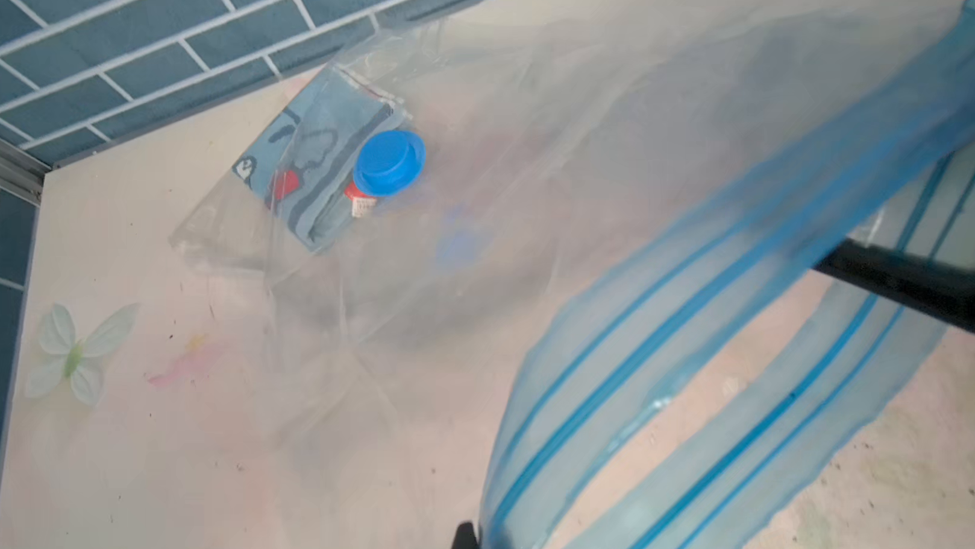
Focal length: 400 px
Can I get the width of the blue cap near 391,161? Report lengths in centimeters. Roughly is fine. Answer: 6 centimeters
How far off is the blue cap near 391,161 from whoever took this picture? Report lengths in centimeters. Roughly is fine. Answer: 34 centimeters
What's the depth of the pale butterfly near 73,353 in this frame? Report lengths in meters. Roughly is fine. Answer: 0.36 meters
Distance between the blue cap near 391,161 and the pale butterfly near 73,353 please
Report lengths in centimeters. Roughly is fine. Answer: 32 centimeters
